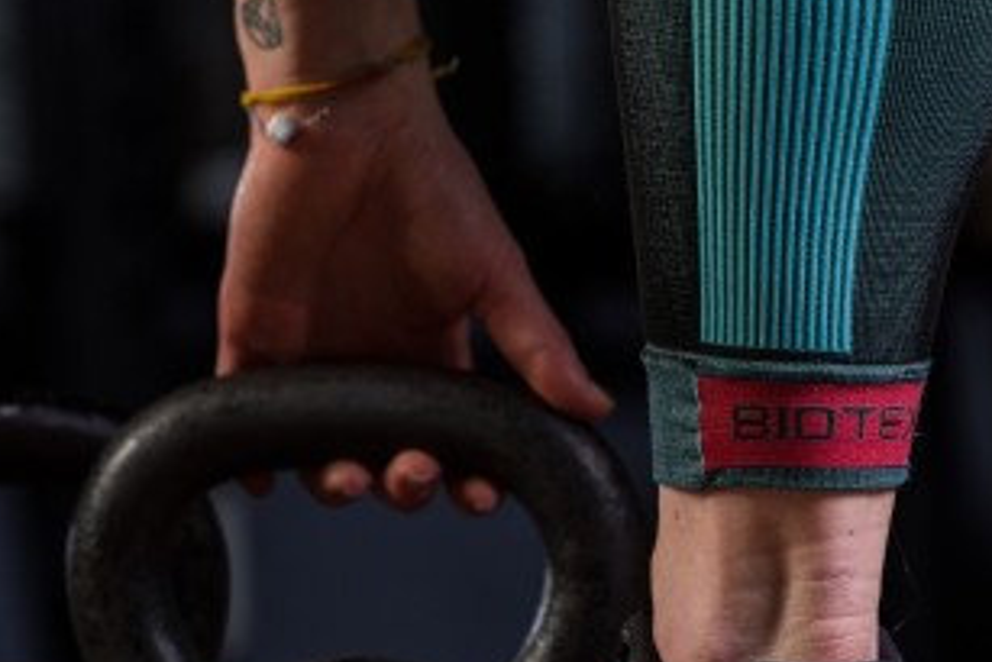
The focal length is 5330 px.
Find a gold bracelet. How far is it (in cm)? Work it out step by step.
Pixel: (331, 85)
Endpoints: (250, 117), (457, 59)
Span in the image = sqrt((457 - 250)^2 + (117 - 59)^2) = 215 px
Actual span: about 7.5 cm
Distance = focal length * actual span / span in the image = 5330 * 7.5 / 215 = 185.9 cm
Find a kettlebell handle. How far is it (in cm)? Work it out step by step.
Pixel: (321, 437)
Endpoints: (75, 534), (644, 540)
Span in the image = sqrt((644 - 75)^2 + (540 - 534)^2) = 569 px
Actual span: about 19.4 cm
Distance = focal length * actual span / span in the image = 5330 * 19.4 / 569 = 181.7 cm
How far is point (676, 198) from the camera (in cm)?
154.0
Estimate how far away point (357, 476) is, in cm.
185.3
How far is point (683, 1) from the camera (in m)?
1.528
